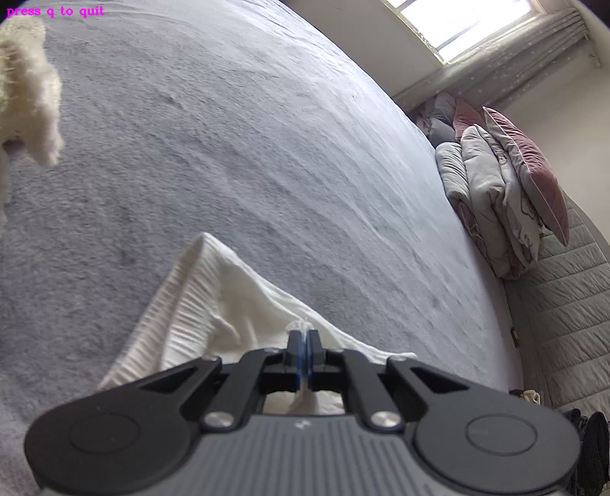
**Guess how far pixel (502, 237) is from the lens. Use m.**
Around 0.928 m

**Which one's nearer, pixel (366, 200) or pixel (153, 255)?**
Pixel (153, 255)

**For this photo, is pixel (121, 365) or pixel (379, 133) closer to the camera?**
Pixel (121, 365)

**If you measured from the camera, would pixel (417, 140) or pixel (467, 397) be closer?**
Pixel (467, 397)

